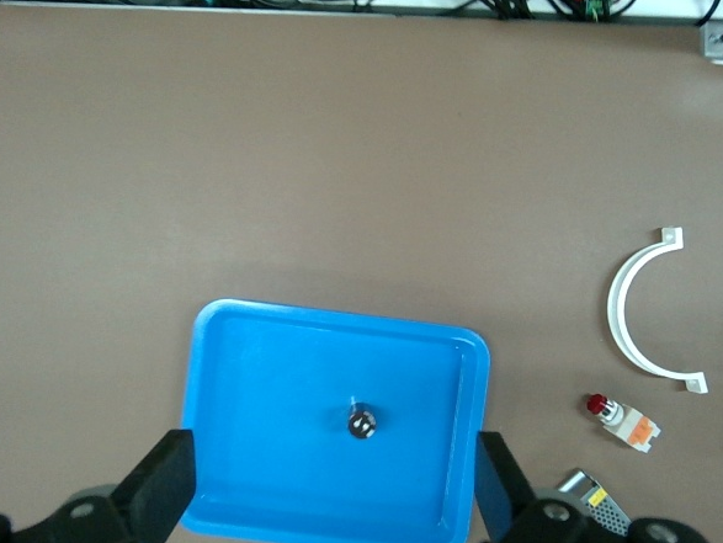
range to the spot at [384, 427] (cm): 55.9
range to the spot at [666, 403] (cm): 57.0
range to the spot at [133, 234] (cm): 56.1
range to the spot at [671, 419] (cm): 56.9
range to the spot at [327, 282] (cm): 56.5
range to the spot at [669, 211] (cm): 57.7
